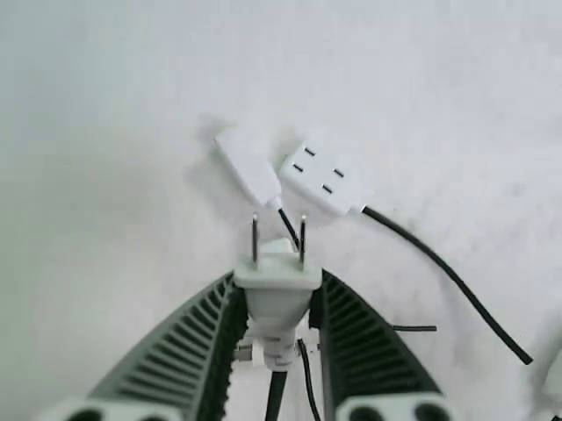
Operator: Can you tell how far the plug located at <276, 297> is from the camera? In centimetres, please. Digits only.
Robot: 12.0
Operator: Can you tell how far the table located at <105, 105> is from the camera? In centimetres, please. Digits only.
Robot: 24.5
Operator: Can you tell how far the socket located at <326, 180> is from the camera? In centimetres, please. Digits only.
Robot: 23.6
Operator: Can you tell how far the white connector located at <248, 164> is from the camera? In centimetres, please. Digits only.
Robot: 23.8
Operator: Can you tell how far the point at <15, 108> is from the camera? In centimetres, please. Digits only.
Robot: 24.5
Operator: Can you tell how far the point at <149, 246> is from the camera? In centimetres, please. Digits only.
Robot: 24.4
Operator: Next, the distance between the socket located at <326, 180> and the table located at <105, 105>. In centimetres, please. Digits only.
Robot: 14.1
